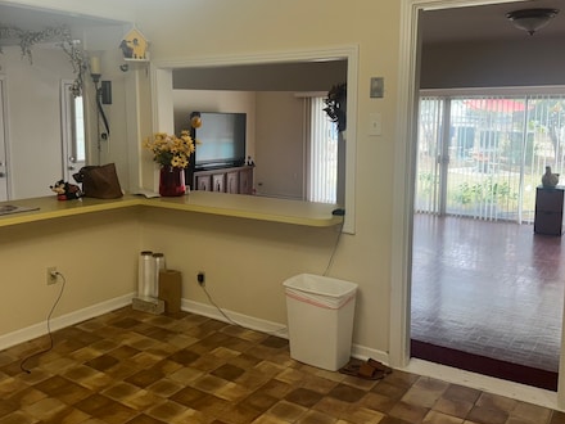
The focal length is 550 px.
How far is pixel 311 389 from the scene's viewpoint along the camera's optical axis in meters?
3.11

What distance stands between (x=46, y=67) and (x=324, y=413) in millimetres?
5707

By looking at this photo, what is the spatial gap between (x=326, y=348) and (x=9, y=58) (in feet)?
17.1

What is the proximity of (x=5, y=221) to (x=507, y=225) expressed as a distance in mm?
7055

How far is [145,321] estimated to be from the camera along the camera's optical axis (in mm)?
4027

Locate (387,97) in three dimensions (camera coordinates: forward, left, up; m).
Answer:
(3.17, -0.60, 0.66)

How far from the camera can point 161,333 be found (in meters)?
3.82

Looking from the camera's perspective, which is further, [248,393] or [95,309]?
[95,309]

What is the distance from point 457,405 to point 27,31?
13.9 feet

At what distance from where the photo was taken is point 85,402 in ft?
9.52

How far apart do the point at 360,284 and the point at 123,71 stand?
2410 millimetres

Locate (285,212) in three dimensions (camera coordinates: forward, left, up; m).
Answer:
(3.56, -0.02, 0.00)

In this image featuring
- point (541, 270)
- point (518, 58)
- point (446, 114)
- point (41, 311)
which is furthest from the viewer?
point (446, 114)

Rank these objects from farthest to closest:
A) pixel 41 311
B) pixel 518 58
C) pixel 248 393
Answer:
pixel 518 58 > pixel 41 311 > pixel 248 393

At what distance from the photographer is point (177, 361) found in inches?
134

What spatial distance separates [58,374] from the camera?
320cm

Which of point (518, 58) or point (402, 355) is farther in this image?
point (518, 58)

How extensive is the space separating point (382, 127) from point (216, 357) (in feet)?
5.66

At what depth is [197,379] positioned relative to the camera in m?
3.18

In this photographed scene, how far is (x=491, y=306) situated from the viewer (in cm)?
461

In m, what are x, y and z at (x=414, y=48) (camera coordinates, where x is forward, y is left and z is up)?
(3.07, -0.73, 0.91)

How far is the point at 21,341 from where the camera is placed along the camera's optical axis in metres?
3.62
